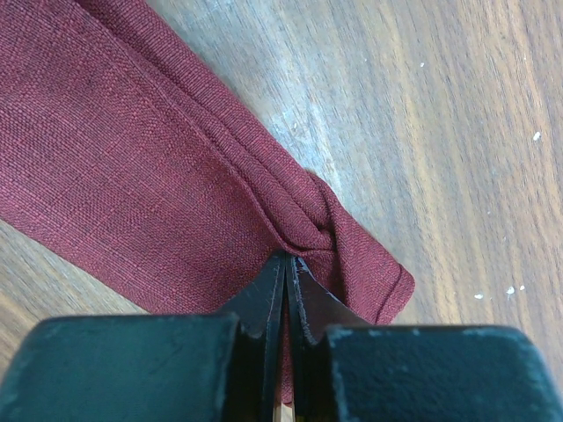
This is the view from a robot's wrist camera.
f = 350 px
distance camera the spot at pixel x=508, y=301 The spot at pixel x=508, y=301 sits about 190 millimetres away.
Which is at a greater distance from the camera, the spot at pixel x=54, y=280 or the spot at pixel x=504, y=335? The spot at pixel x=54, y=280 is the farther one.
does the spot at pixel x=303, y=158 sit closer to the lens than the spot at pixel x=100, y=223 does No.
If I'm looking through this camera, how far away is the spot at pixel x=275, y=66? Its depth is about 134 millimetres.
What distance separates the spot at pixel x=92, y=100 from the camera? The camera is 115 millimetres from the spot at pixel x=92, y=100.
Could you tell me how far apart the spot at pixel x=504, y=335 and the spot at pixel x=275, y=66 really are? About 125 millimetres.
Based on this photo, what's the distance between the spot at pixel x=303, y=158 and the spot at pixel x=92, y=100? Around 80 millimetres, point to point.
